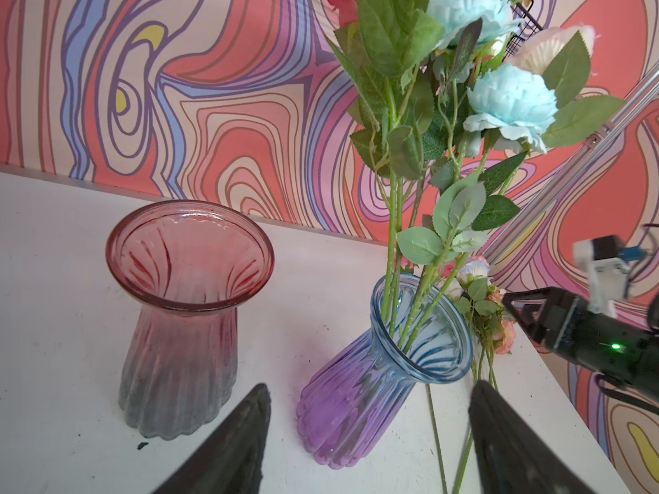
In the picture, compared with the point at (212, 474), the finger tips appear higher.
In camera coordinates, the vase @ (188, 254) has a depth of 226 mm.
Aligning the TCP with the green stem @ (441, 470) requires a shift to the right.
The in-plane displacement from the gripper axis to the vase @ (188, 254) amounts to 145 mm to the left and 22 mm down.
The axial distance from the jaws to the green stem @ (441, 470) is 146 mm.
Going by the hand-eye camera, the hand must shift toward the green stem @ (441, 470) down.
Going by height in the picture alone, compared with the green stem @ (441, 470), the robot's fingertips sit higher.
